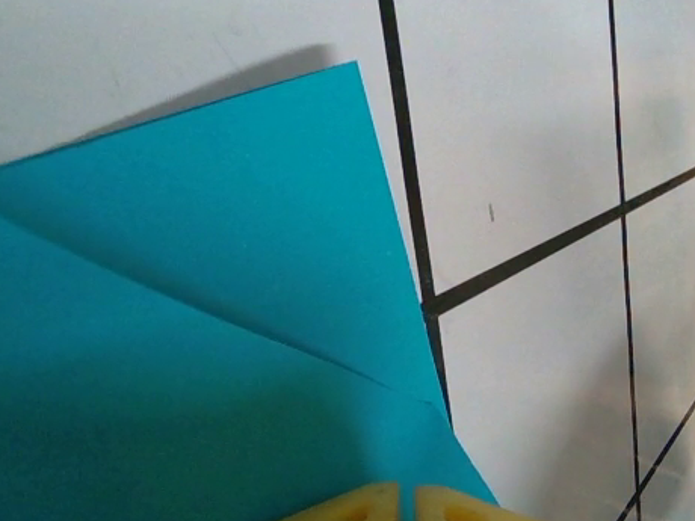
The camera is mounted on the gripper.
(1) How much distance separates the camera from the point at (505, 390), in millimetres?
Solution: About 131 mm
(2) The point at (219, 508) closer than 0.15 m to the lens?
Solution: Yes
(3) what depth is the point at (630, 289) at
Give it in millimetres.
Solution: About 186 mm
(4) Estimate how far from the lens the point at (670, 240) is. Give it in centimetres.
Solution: About 21.4 cm
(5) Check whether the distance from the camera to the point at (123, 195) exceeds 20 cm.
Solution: No
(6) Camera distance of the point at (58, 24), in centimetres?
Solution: About 6.5 cm
